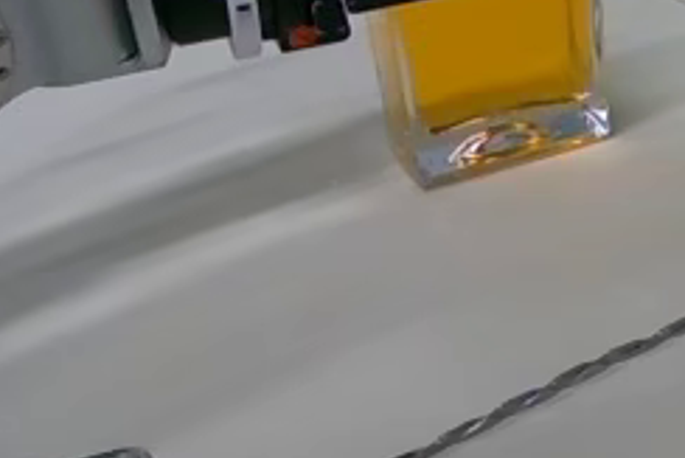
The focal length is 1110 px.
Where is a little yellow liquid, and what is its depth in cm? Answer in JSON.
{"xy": [498, 49], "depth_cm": 43.5}
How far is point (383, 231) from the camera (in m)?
0.439
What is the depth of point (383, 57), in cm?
44.9
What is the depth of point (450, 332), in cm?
38.3
